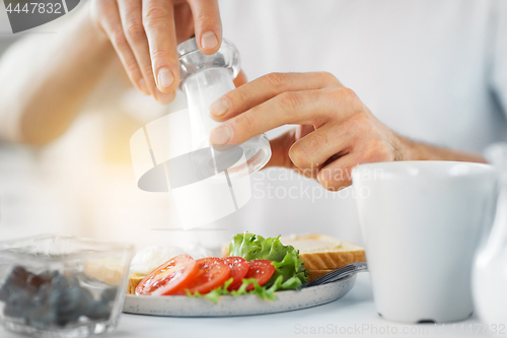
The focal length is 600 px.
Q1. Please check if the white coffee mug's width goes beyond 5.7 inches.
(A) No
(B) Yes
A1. A

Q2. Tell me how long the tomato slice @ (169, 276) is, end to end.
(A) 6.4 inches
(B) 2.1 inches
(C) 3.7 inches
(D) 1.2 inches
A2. B

